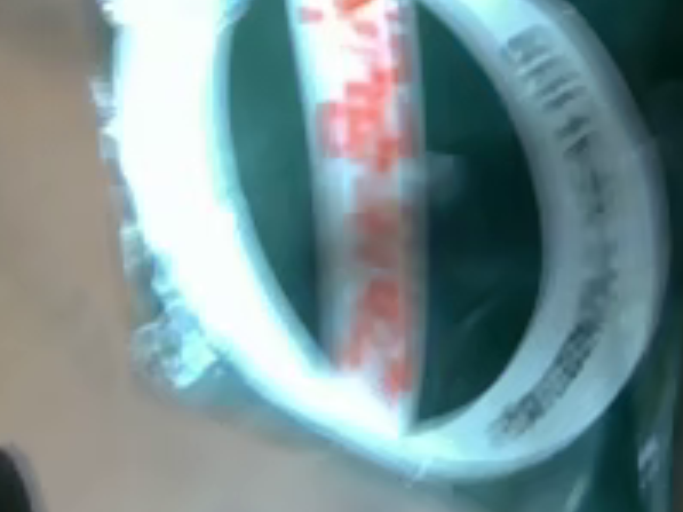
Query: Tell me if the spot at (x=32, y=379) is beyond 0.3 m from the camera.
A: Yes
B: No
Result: B: No
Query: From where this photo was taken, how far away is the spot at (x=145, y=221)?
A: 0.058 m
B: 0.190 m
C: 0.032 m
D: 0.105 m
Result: D: 0.105 m
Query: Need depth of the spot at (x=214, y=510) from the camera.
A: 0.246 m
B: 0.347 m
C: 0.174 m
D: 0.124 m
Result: C: 0.174 m
